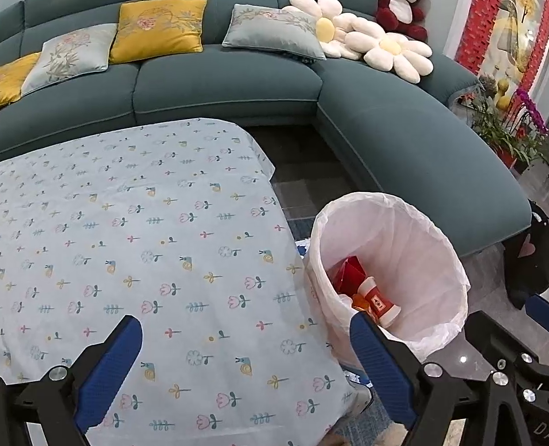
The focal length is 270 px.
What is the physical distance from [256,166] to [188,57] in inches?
29.52

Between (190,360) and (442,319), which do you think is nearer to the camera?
(190,360)

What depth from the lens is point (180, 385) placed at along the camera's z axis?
0.21m

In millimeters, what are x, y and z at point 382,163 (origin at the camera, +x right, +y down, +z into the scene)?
(294, -162, 688)

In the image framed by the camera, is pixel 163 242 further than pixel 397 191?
No

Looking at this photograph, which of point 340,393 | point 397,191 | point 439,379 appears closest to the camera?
point 439,379

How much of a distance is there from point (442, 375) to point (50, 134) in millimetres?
1062

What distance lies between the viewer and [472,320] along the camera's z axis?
11.3 centimetres

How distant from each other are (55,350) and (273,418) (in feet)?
0.79

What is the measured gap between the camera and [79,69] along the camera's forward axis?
2.357 ft

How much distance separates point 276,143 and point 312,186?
0.30 m

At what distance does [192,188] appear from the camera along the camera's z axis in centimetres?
38.2

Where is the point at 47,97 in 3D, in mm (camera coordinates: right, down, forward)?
(-800, -478, 652)

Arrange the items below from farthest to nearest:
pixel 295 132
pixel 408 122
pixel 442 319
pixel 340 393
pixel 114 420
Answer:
1. pixel 295 132
2. pixel 408 122
3. pixel 442 319
4. pixel 340 393
5. pixel 114 420

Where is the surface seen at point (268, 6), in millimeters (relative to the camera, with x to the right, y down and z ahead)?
(10, -1144, 1111)

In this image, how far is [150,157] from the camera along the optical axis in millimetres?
418

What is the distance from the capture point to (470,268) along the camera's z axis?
3.175 ft

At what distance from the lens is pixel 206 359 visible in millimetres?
237

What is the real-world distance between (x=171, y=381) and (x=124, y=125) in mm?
848

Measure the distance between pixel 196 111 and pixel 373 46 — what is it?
99.5cm

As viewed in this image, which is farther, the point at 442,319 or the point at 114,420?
the point at 442,319

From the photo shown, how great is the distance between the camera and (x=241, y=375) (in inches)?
9.15

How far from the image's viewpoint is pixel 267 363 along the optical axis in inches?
9.62
